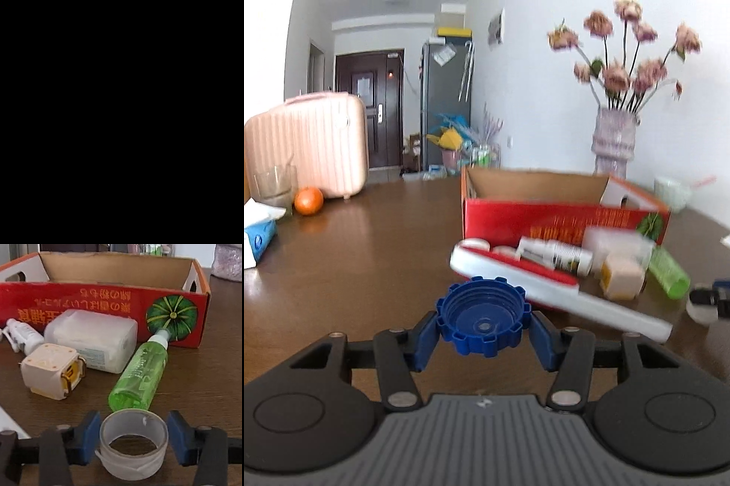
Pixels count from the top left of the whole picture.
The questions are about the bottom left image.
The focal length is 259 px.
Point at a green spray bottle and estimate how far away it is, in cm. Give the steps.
Location: (139, 374)
Edge pixels: (129, 361), (160, 380)
Apparent span = sqrt((160 - 129)**2 + (380 - 361)**2) = 36 px
True span ~ 3.2 cm
Depth = focal length * true span / apparent span = 259 * 3.2 / 36 = 23.0 cm
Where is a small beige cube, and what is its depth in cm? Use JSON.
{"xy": [52, 372], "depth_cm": 20.8}
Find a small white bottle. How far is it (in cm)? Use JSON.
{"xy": [22, 337], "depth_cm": 26.9}
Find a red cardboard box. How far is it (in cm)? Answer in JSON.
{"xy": [93, 307], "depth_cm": 30.0}
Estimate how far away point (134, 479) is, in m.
0.139
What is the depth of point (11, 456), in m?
0.073
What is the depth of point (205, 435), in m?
0.094
